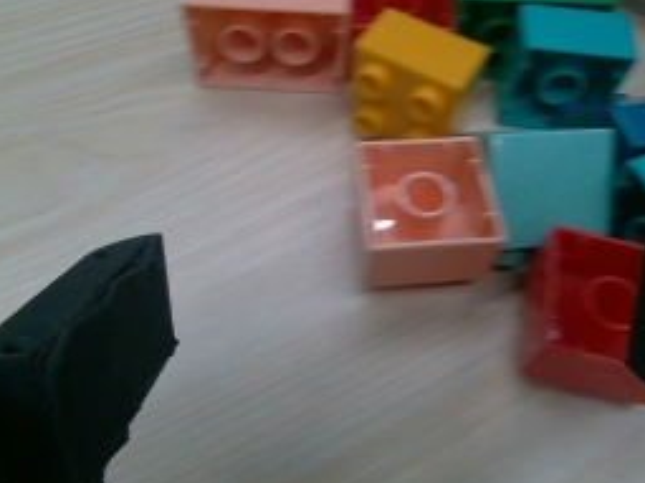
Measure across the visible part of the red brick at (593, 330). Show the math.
Real size ~ 3.7 cm
Edges: (589, 393), (599, 237)
Size in the image = sqrt((599 - 589)**2 + (393 - 237)**2) = 156 px
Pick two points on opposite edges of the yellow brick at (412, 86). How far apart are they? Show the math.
Real size ~ 3.2 cm
Edges: (352, 61), (459, 106)
Size in the image = sqrt((459 - 352)**2 + (106 - 61)**2) = 116 px
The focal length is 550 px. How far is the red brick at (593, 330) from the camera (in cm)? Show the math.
Distance = focal length * real size / size in the image = 550 * 3.7 / 156 = 13.0 cm
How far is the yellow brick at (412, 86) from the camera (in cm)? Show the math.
Distance = focal length * real size / size in the image = 550 * 3.2 / 116 = 15.2 cm
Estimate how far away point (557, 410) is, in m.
0.131
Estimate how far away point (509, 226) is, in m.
0.140
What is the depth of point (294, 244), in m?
0.152
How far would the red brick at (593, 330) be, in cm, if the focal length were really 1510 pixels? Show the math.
Distance = focal length * real size / size in the image = 1510 * 3.7 / 156 = 35.8 cm
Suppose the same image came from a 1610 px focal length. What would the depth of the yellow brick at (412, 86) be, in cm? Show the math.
Distance = focal length * real size / size in the image = 1610 * 3.2 / 116 = 44.4 cm
